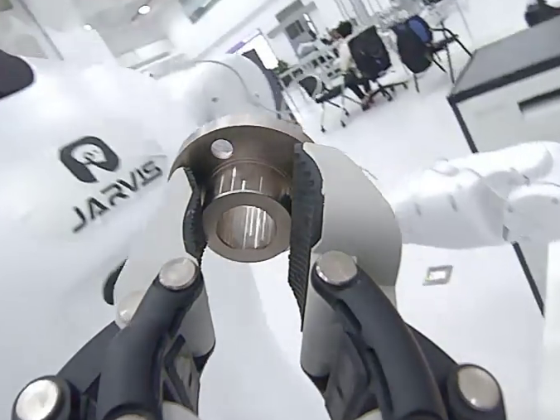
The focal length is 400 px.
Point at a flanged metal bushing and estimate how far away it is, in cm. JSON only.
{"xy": [241, 161], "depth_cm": 13.7}
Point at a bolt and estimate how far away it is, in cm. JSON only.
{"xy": [39, 401], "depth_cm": 6.8}
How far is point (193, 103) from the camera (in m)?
0.395
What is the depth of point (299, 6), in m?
5.763
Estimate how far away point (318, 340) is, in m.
0.089
